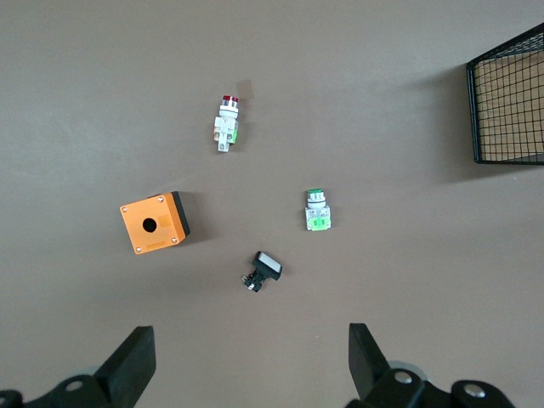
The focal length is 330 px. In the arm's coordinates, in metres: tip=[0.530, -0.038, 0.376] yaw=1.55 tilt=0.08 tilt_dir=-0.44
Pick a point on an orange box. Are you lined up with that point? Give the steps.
Orange box: at (155, 221)
Spot straight below the gripper: (276, 206)
Offset right in the image ≈ -0.178 m
Offset up in the image ≈ -0.008 m
Image right, in the arm's axes = (cos(yaw), sin(yaw)) = (cos(1.55), sin(1.55)) = (0.021, 1.000)
Image up, in the arm's axes = (-sin(yaw), cos(yaw)) = (-1.000, 0.021)
Move = offset right × image right + offset up × image up = -0.178 × (0.021, 1.000) + (-0.008) × (-1.000, 0.021) = (0.004, -0.178) m
Goal = tip + move = (0.530, -0.038) + (0.004, -0.178) = (0.534, -0.216) m
Distance to move = √(0.004² + (-0.178)²) = 0.178 m
Lined up (within 0.02 m)? 0.178 ≥ 0.02, so no
